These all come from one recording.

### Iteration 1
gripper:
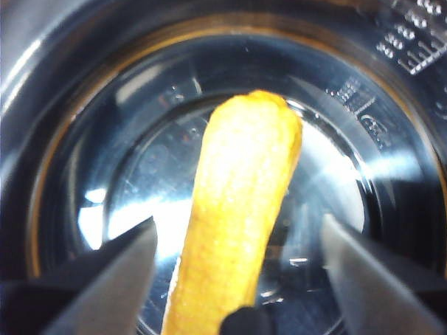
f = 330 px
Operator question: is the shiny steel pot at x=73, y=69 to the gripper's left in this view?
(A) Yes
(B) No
A
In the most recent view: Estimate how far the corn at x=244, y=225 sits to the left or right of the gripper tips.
Right 0.1 centimeters.

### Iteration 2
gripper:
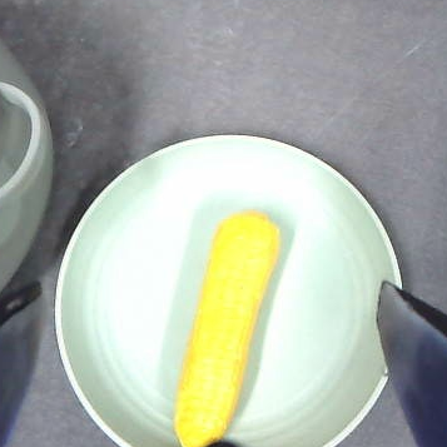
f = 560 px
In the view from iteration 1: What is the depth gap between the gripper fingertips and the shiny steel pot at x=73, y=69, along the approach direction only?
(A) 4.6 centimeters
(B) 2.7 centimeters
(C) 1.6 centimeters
C
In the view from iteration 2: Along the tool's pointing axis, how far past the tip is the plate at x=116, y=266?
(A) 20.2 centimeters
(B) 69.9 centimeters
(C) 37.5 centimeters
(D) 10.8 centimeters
A
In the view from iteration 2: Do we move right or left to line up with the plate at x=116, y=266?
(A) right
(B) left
B
